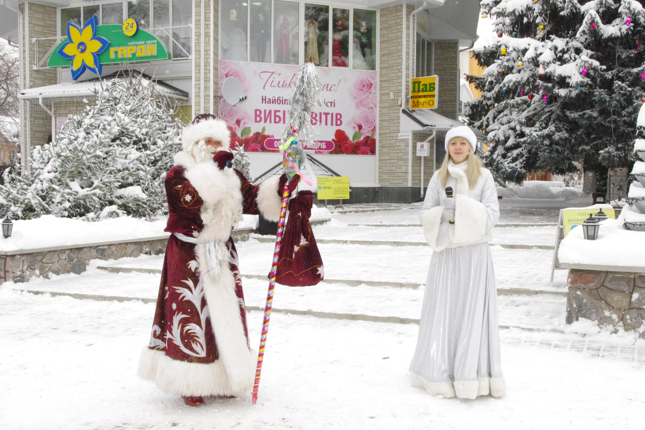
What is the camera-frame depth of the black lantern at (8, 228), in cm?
718.4
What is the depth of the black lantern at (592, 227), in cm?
506.2
